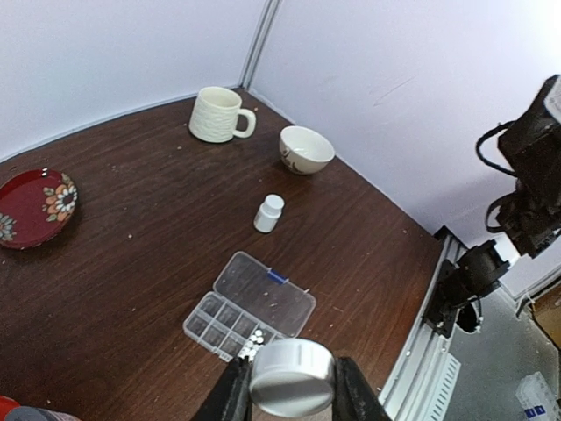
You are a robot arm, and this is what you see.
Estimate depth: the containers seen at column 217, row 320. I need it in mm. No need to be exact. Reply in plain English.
345 mm.
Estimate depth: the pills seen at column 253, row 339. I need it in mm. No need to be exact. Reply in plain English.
350 mm.
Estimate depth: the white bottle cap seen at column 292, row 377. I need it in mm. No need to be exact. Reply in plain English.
79 mm.
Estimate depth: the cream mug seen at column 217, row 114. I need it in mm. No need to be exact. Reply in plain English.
536 mm.
